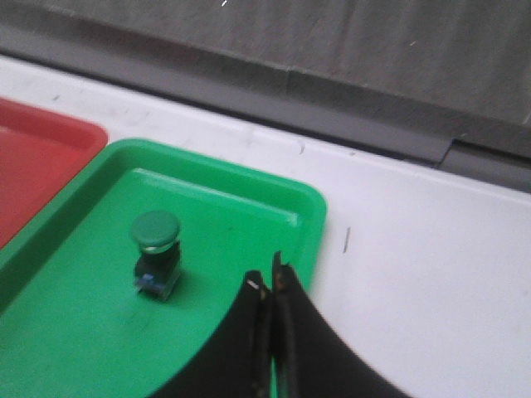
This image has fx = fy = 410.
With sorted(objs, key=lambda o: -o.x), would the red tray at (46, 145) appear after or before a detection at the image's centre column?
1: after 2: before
1

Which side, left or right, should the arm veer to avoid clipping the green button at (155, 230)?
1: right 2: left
1

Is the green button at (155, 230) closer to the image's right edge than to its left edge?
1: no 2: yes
1

